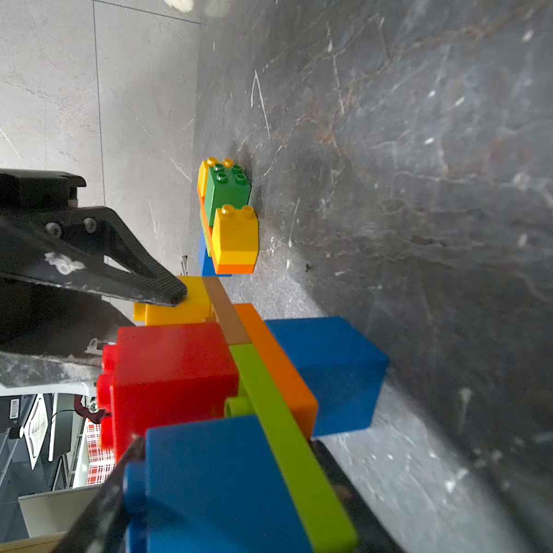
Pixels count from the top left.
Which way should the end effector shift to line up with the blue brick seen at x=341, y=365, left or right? right
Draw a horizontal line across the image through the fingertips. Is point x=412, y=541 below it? yes
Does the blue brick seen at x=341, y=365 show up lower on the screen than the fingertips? no
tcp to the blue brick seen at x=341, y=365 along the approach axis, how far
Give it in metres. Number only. 0.023
